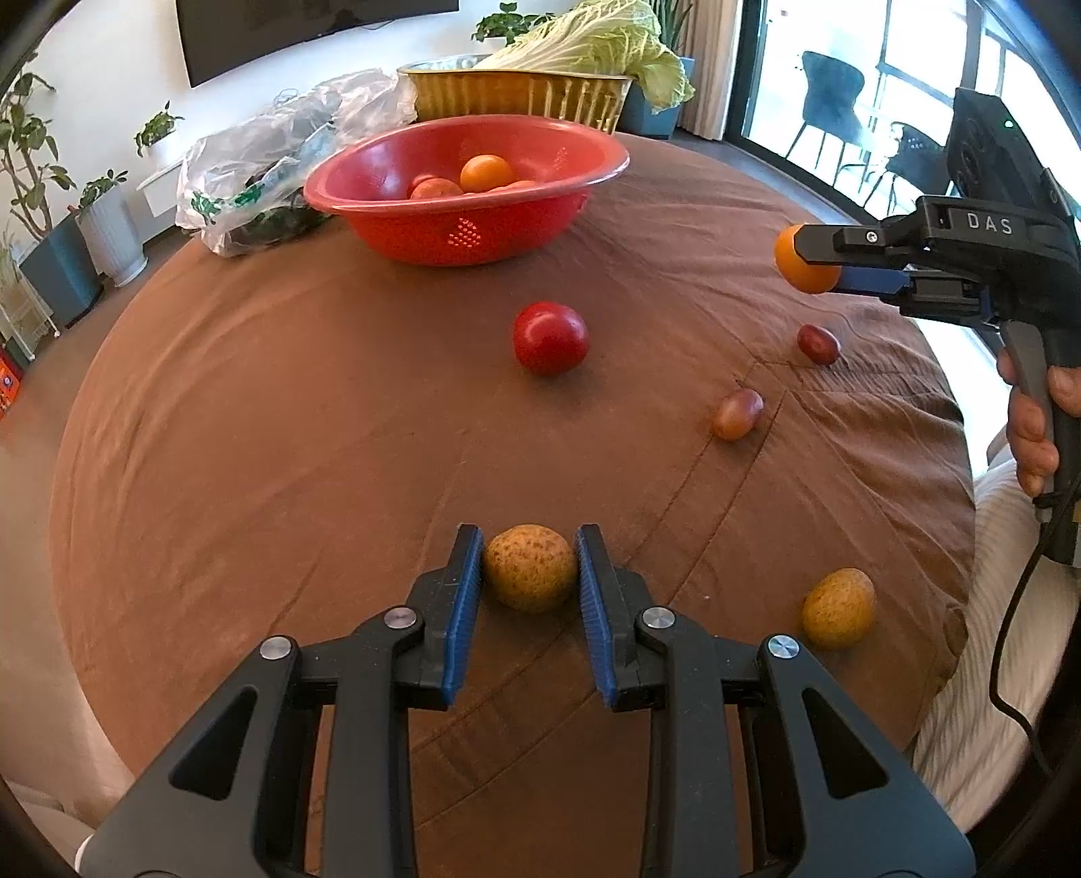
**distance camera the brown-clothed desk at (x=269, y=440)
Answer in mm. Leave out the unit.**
155

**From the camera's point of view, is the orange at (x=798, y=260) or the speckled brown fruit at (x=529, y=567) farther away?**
orange

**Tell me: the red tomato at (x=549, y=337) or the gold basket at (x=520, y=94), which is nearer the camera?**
red tomato

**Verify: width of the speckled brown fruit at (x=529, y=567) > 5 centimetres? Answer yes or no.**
no

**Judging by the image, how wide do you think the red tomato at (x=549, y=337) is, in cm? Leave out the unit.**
3.0

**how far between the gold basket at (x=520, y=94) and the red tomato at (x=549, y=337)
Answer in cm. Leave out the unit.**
25.6

